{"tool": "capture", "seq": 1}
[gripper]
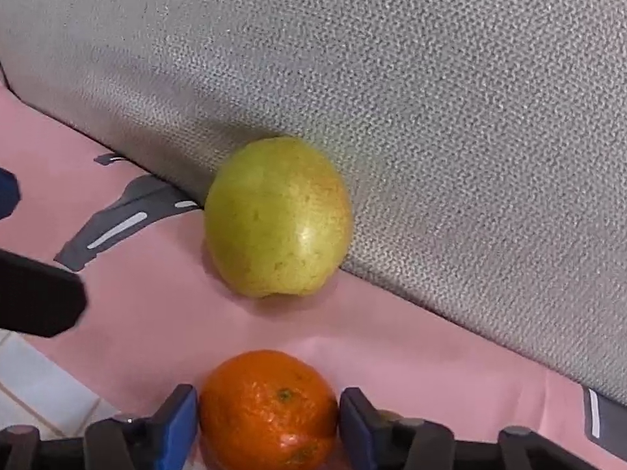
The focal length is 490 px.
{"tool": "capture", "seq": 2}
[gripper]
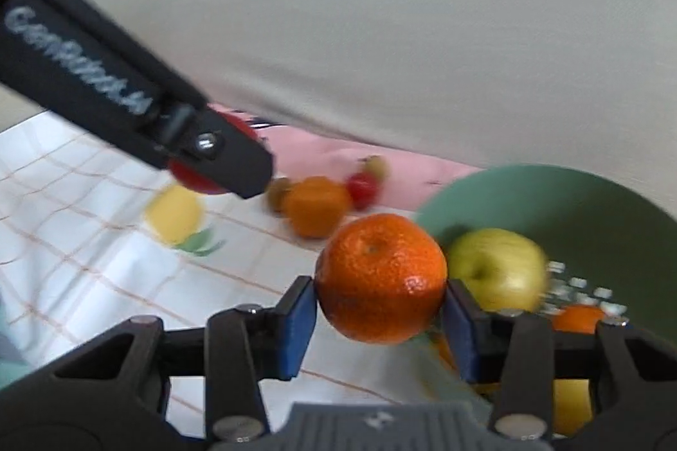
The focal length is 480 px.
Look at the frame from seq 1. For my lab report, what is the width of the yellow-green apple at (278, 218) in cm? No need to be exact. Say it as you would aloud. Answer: six centimetres
